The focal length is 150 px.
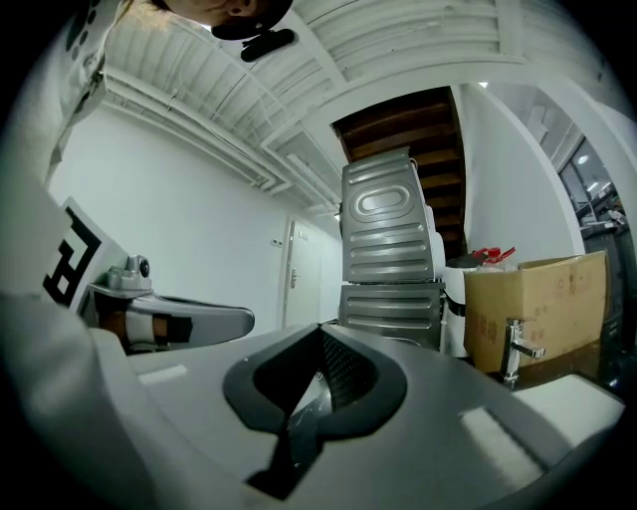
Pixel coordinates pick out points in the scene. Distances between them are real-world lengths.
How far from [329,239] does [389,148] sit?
7.920 feet

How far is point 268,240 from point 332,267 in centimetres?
183.0

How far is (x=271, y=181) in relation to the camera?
1934 millimetres

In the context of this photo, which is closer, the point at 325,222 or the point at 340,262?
the point at 325,222

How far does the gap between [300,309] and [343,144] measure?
247.9 cm

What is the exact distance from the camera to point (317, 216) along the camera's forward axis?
306.8 centimetres

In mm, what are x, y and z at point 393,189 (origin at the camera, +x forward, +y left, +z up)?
(763, -413, 356)

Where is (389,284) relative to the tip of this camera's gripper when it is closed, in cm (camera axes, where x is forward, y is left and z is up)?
(58.3, -34.6, -10.1)

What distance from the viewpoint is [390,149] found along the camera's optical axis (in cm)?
130.5

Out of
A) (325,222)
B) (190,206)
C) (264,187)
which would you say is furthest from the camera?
(325,222)

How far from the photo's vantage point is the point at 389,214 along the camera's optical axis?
29.61 inches

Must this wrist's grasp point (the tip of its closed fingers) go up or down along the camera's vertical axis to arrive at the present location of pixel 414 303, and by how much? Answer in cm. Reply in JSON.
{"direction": "down", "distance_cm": 17.8}

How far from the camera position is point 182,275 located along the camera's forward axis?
1.187 metres

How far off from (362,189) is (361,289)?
0.594m

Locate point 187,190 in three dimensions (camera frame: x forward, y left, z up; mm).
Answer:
(1243, 1434, 672)

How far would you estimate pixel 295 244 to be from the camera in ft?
8.344

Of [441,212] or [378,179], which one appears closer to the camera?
[378,179]

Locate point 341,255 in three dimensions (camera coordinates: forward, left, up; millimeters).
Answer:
(3928, -568, -69)

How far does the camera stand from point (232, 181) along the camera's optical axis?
5.576ft

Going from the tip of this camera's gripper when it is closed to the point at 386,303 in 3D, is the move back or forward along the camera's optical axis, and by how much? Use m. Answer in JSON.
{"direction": "forward", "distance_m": 0.566}

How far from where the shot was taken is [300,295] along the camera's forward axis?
2527 mm

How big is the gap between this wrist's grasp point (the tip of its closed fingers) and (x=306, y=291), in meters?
2.660

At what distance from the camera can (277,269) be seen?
2230 mm

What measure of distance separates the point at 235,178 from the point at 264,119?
0.844 meters

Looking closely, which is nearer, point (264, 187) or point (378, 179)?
point (378, 179)

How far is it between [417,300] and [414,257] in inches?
7.86

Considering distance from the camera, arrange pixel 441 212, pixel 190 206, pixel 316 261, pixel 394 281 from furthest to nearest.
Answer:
pixel 316 261, pixel 441 212, pixel 190 206, pixel 394 281
